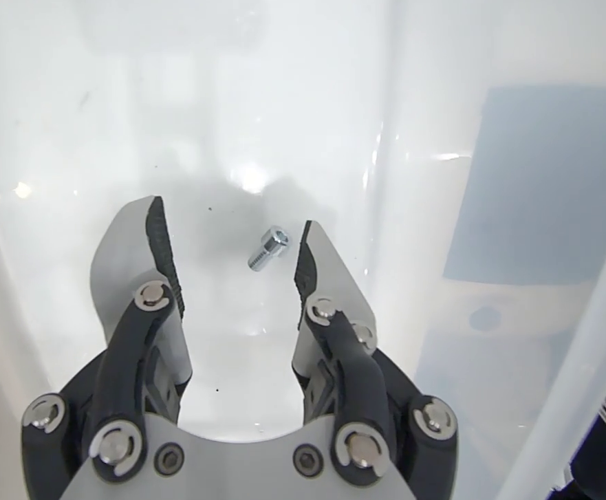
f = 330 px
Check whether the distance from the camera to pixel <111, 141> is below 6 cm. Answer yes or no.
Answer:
no
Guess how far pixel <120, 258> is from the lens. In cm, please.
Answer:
9.6 cm
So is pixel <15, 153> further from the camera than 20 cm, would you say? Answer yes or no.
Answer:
no
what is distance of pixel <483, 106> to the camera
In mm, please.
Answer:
145 mm
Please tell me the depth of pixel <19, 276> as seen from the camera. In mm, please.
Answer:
134 mm
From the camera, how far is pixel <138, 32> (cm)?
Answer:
10.5 cm
